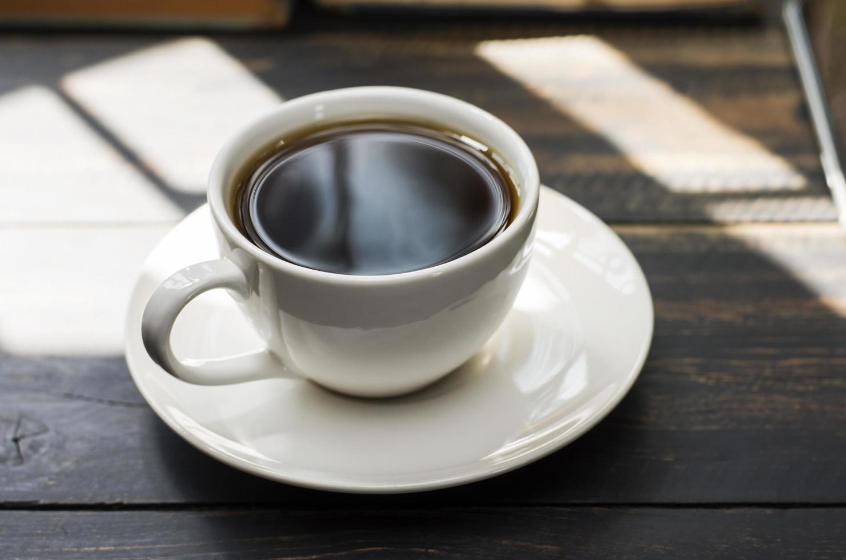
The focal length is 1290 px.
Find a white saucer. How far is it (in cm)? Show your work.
Pixel: (430, 424)
Edges: (156, 411), (650, 339)
Size in the image = sqrt((650 - 156)**2 + (411 - 339)**2) = 499 px
Actual size ~ 13.8 cm
Distance = focal length * actual size / size in the image = 1290 * 13.8 / 499 = 35.7 cm
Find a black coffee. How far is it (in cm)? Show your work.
Pixel: (374, 200)
Edges: (234, 204), (513, 195)
Size in the image = sqrt((513 - 234)**2 + (204 - 195)**2) = 279 px
Actual size ~ 8.3 cm
Distance = focal length * actual size / size in the image = 1290 * 8.3 / 279 = 38.4 cm
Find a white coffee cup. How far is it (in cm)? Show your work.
Pixel: (351, 306)
Edges: (148, 350), (537, 202)
Size in the image = sqrt((537 - 148)**2 + (350 - 202)**2) = 416 px
Actual size ~ 10.9 cm
Distance = focal length * actual size / size in the image = 1290 * 10.9 / 416 = 33.8 cm
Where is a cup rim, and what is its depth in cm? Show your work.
Pixel: (380, 278)
Edges: (207, 192), (540, 184)
Size in the image = sqrt((540 - 207)**2 + (192 - 184)**2) = 333 px
Actual size ~ 9.0 cm
Distance = focal length * actual size / size in the image = 1290 * 9.0 / 333 = 34.9 cm
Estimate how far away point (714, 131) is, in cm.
50.5
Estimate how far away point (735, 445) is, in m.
0.36
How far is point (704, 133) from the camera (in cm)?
50.4
